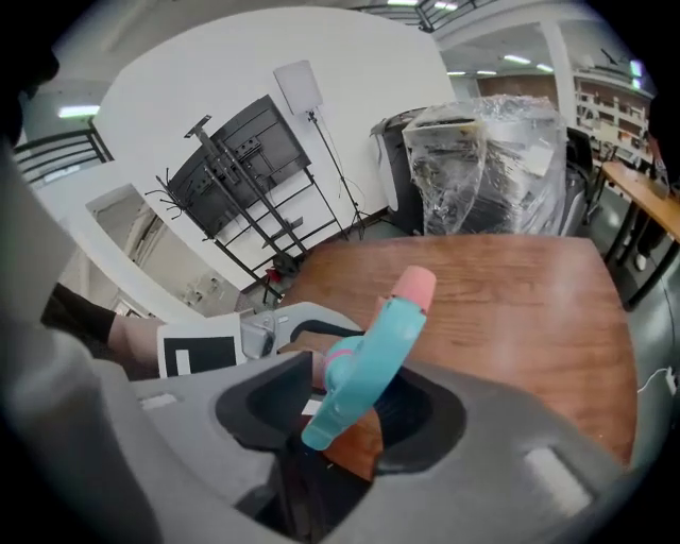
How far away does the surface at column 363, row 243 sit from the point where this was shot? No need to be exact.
56 centimetres, roughly.
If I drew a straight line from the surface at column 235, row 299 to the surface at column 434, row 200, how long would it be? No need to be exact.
My estimate is 279 centimetres.
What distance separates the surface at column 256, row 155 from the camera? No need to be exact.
It's roughly 101 centimetres from the lens.
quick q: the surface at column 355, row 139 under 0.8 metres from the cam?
no
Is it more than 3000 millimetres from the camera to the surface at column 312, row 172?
no
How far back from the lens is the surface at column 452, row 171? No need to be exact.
It's roughly 41 centimetres from the lens.
